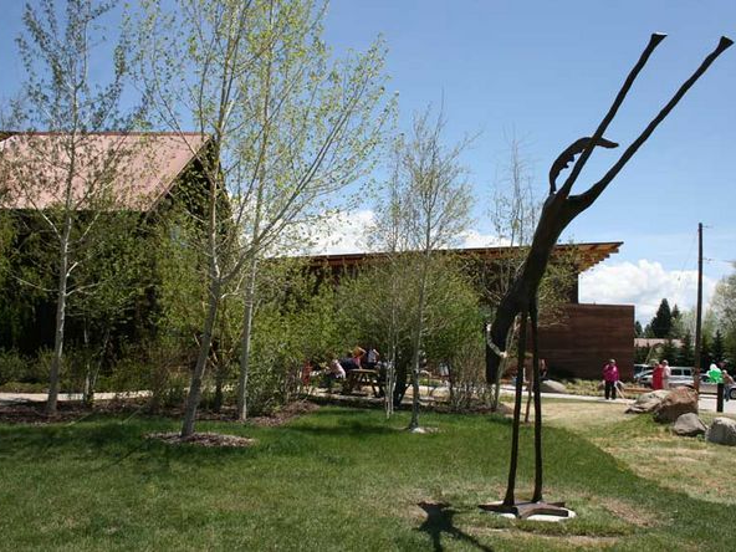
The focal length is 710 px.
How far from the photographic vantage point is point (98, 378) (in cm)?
1522

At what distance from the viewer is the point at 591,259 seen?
32692 millimetres

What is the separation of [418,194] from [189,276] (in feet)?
15.1

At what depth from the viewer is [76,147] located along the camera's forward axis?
12.2 metres

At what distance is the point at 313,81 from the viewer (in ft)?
33.8

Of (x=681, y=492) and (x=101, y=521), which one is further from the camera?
(x=681, y=492)

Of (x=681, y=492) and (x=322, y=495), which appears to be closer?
(x=322, y=495)

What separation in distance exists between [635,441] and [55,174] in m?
11.8

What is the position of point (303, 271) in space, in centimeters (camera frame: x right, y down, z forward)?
(-181, -12, 2011)

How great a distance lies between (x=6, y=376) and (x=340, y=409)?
8.13 metres

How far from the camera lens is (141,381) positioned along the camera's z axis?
1308cm

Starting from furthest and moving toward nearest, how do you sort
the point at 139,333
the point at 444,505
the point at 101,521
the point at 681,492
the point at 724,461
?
the point at 139,333
the point at 724,461
the point at 681,492
the point at 444,505
the point at 101,521

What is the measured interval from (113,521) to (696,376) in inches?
915

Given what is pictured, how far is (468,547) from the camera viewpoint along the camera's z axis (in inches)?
225

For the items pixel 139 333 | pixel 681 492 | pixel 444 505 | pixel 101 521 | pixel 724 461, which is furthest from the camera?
pixel 139 333

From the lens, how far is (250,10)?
9864mm

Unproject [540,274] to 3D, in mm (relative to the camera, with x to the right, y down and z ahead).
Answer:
(1709, -18, 7066)

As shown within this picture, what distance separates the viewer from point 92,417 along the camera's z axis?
37.2 feet

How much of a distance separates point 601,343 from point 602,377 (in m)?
1.70

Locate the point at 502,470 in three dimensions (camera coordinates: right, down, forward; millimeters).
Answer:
(1796, 2591, 9480)

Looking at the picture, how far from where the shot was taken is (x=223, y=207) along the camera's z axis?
1080 cm

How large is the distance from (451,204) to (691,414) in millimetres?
6653
